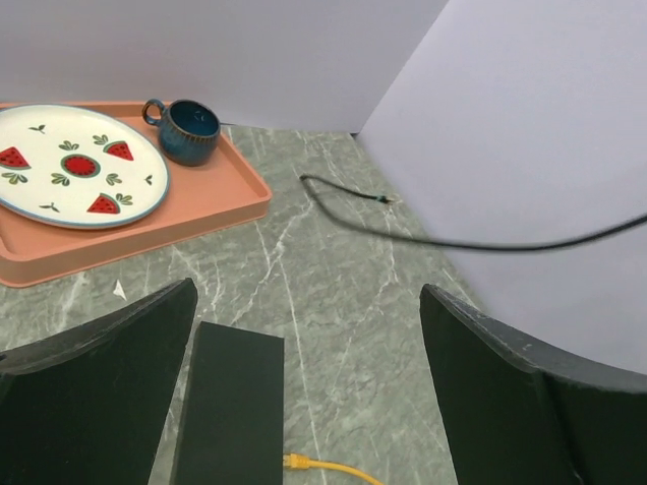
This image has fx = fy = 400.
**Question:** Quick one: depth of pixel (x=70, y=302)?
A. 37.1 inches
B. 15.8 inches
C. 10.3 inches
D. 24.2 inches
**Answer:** B. 15.8 inches

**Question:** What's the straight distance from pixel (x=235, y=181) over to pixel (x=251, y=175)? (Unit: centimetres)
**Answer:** 2.7 centimetres.

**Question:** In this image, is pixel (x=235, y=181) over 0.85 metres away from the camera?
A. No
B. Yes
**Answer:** A. No

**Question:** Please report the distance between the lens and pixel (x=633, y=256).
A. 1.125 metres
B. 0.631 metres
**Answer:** B. 0.631 metres

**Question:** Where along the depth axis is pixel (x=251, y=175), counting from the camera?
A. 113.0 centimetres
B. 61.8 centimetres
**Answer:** B. 61.8 centimetres

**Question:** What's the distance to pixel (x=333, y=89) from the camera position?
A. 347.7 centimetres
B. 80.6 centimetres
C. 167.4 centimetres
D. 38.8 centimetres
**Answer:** B. 80.6 centimetres

